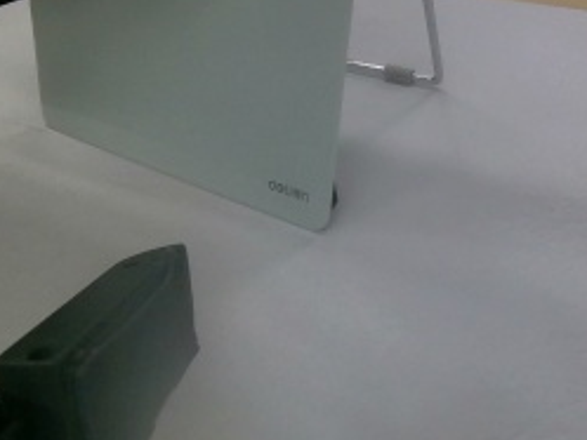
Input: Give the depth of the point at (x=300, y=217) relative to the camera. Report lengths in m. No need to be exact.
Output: about 0.22 m
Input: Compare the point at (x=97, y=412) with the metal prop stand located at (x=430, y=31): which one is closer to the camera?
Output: the point at (x=97, y=412)
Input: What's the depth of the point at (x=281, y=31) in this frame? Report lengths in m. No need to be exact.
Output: about 0.20 m
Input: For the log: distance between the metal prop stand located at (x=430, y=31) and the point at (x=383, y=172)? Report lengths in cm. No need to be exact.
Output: about 10 cm
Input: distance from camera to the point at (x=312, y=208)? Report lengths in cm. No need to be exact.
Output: about 22 cm
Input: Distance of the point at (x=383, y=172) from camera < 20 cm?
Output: no
